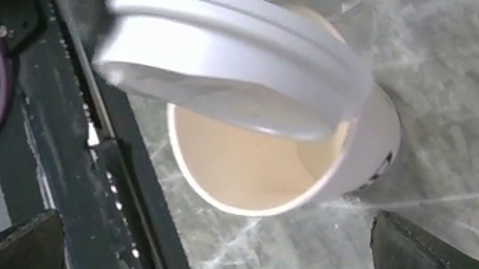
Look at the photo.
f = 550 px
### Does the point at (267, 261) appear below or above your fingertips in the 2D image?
Below

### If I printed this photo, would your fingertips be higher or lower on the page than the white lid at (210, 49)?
Lower

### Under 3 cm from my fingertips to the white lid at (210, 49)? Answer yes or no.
No

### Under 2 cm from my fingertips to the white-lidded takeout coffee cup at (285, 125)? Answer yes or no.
No

